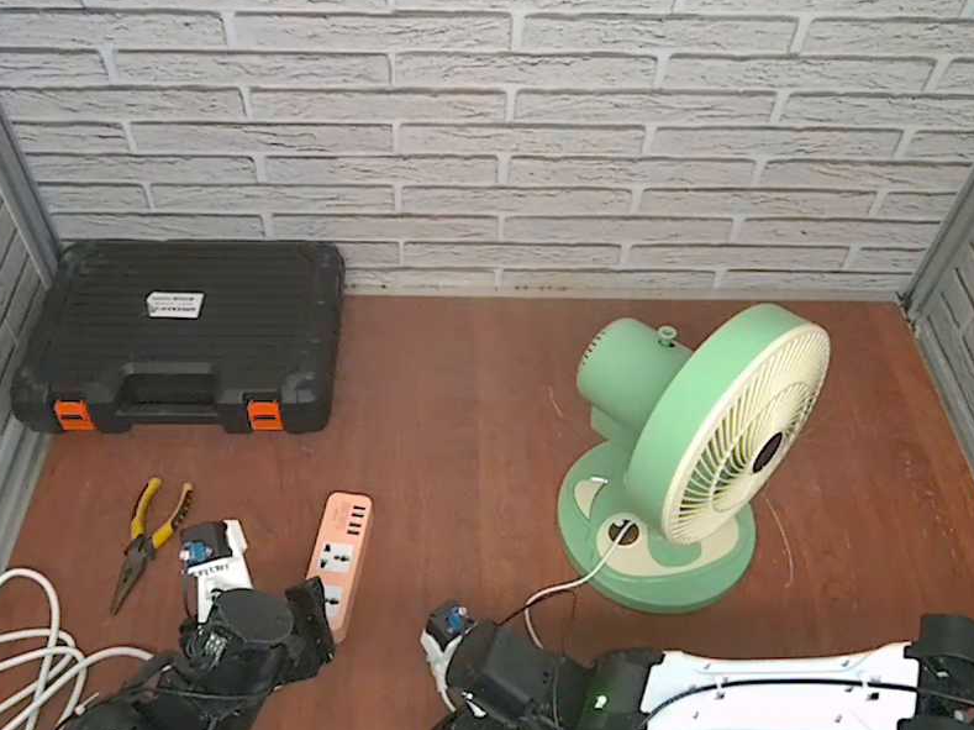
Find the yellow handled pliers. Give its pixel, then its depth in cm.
(133, 562), 96.2 cm
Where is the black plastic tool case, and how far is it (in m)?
(146, 330), 1.095 m
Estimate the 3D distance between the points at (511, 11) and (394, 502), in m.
0.55
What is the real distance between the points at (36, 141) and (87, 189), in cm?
8.4
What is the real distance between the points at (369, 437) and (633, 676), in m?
0.53
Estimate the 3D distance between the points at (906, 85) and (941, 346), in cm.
39.0
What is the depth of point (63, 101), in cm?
104.4
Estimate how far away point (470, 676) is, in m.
0.65
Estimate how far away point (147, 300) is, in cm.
111.5
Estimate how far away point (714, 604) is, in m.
0.94
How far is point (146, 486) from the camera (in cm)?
101.5
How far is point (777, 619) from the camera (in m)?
0.94
